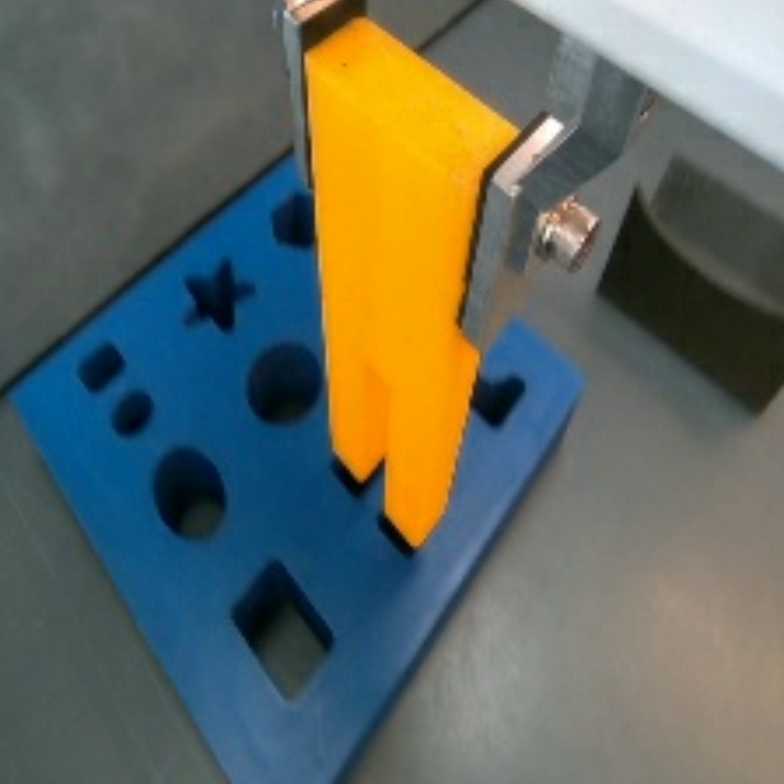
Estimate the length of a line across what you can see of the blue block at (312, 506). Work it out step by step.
Real size ≈ 24.1 cm
Edges: (70, 336), (451, 604)
Apparent size = √((451 - 70)² + (604 - 336)²) = 466 px
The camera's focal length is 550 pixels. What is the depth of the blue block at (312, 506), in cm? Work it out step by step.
Distance from the camera = focal length · real size / apparent size = 550 · 24.1 / 466 = 28.4 cm
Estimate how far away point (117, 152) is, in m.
0.39
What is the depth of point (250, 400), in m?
0.31
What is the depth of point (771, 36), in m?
0.06
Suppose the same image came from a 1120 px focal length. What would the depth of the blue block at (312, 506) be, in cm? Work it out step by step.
Distance from the camera = focal length · real size / apparent size = 1120 · 24.1 / 466 = 57.9 cm
